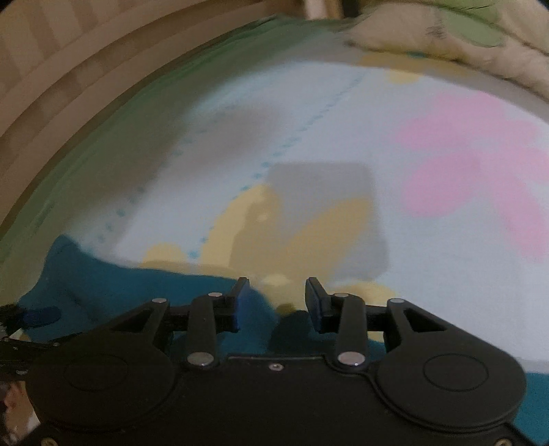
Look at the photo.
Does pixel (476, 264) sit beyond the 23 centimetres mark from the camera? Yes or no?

no

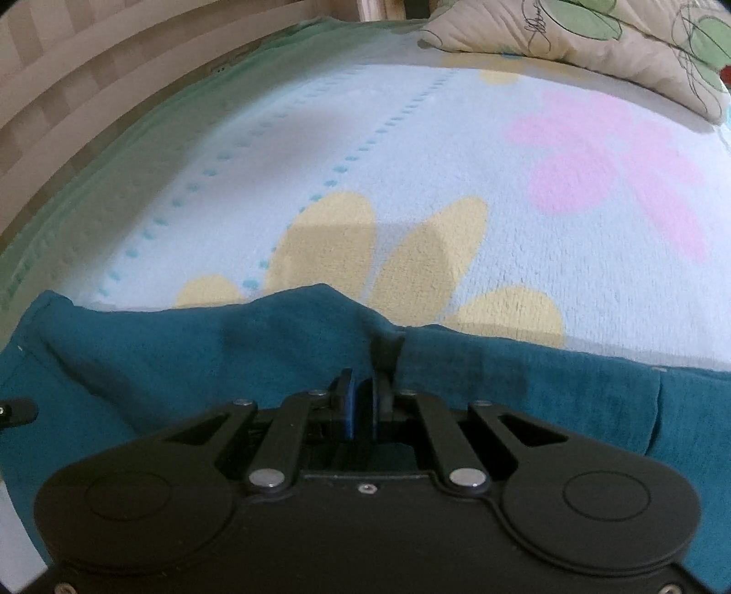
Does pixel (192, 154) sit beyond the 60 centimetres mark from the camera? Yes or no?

no

